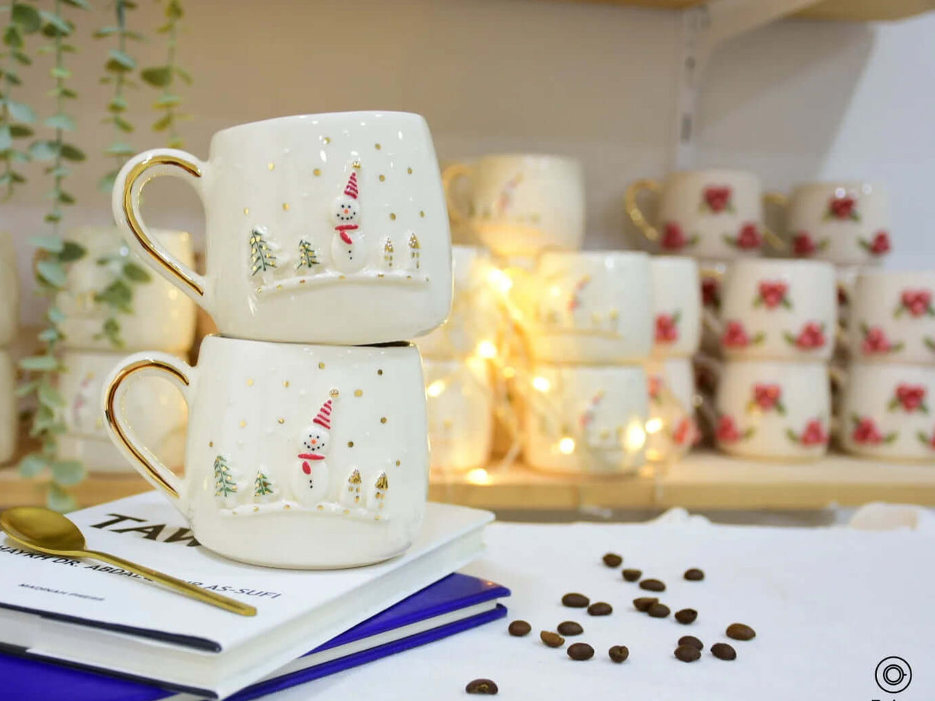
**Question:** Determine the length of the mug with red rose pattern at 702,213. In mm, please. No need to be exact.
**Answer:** around 115 mm

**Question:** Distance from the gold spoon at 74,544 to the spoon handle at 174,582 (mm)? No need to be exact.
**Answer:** I get 63 mm.

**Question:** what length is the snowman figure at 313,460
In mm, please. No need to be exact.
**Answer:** Looks like 41 mm.

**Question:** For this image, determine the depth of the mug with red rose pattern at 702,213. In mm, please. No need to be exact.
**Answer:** Somewhere near 1236 mm.

